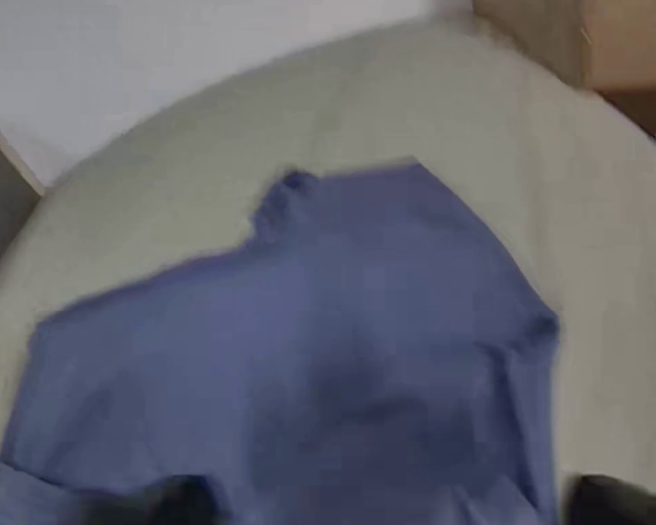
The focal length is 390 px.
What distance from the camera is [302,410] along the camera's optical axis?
10.70 inches

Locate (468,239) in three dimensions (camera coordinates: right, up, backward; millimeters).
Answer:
(120, 21, -317)

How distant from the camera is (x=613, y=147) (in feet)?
1.141

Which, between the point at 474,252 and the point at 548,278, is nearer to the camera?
the point at 548,278

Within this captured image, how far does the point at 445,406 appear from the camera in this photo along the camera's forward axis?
0.772 ft

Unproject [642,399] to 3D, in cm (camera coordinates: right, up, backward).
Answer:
(20.8, -8.7, -18.7)

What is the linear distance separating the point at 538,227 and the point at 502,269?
62mm

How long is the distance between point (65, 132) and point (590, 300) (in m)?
1.449

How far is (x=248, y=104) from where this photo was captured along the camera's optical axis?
2.417 feet

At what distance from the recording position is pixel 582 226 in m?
0.293

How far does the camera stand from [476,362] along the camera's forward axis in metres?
0.248

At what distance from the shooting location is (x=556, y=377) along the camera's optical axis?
0.222 m

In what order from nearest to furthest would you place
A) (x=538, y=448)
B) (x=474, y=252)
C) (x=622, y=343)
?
(x=538, y=448) < (x=622, y=343) < (x=474, y=252)

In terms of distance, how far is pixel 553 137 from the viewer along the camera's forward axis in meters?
0.386

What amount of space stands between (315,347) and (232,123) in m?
0.533

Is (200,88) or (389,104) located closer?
(389,104)

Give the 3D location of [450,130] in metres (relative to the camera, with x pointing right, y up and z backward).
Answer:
(0.146, 0.167, -0.448)

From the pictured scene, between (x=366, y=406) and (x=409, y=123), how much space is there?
0.370 meters

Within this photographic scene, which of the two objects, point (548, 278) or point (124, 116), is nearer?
point (548, 278)

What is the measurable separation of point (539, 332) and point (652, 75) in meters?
0.494

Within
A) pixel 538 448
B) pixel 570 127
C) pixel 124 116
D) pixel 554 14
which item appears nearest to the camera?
pixel 538 448

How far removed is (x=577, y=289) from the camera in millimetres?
258

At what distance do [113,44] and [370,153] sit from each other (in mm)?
951
